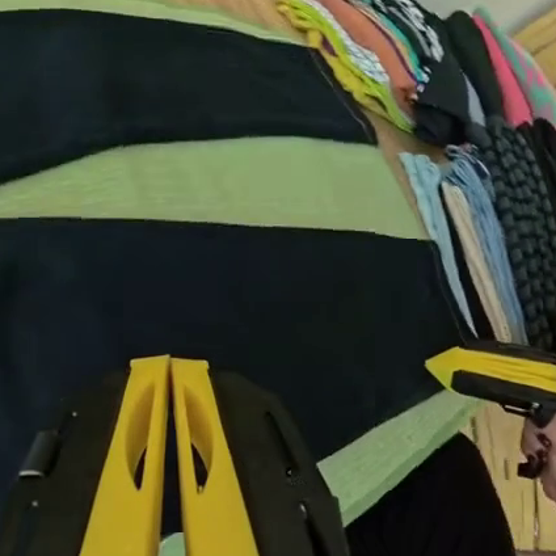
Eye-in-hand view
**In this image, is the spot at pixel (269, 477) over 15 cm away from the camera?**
No

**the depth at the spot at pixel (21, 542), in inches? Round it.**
Somewhere near 2 in.

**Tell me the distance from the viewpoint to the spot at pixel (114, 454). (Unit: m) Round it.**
Roughly 0.07 m from the viewpoint.

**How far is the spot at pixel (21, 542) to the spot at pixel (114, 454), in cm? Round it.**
3 cm or so.

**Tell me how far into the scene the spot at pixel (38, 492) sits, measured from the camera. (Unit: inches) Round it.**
That's 2 in.

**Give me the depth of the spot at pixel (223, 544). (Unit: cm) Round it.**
Maybe 6 cm.

